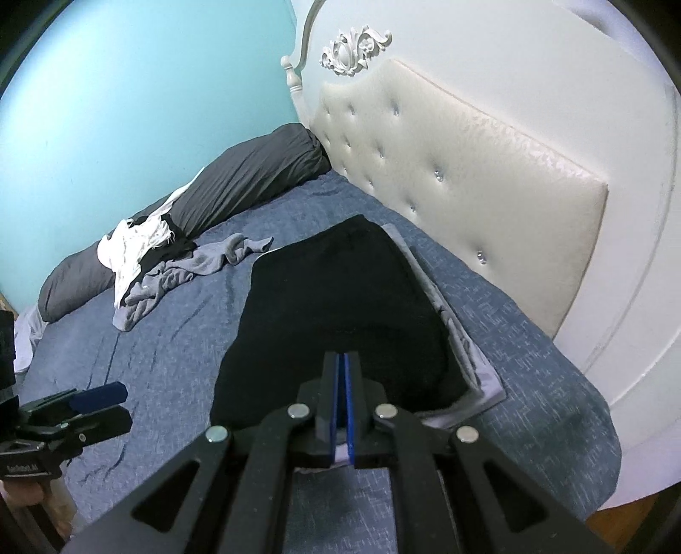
(1) Could you estimate how far the spot at pixel <333, 291> is from the camera, in centimetres? Tell me briefly.
Solution: It's about 26.7 cm away.
(2) Could you estimate how far the spot at pixel <484, 243> is from the camera, in centimetres? Tell me briefly.
Solution: It's about 31.5 cm away.
(3) Could you estimate how far the spot at pixel <159, 200> is from the camera, in centimetres? Tell me briefly.
Solution: It's about 93.0 cm away.
(4) Could you estimate how far the spot at pixel <482, 182> is from the camera, in centimetres? Tell me briefly.
Solution: It's about 26.4 cm away.
(5) Could you estimate how far the spot at pixel <329, 425> is from the camera, in centimetres? Tell me briefly.
Solution: It's about 7.3 cm away.
(6) Could you estimate how far the spot at pixel <295, 151> is from the camera, in centimetres? Tell me briefly.
Solution: It's about 82.3 cm away.
